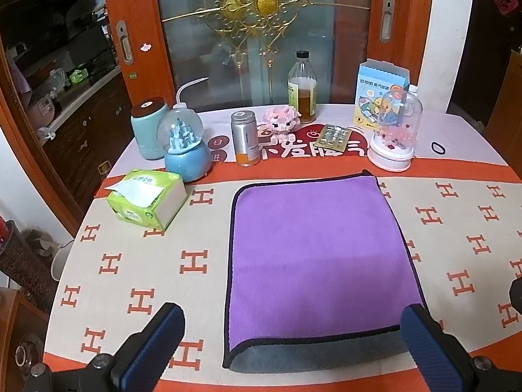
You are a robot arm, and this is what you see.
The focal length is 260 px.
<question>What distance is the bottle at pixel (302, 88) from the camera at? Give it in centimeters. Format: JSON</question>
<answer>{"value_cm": 58.5}</answer>
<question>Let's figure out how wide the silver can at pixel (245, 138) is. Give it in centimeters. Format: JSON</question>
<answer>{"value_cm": 5.3}</answer>
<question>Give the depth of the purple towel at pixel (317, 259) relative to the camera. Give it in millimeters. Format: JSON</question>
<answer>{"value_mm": 401}</answer>
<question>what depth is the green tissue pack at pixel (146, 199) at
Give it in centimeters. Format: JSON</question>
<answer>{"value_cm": 40.5}</answer>
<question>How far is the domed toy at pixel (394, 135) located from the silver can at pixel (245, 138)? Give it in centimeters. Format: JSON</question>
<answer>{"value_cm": 30.8}</answer>
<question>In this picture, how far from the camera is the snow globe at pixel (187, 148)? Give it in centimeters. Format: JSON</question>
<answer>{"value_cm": 47.7}</answer>
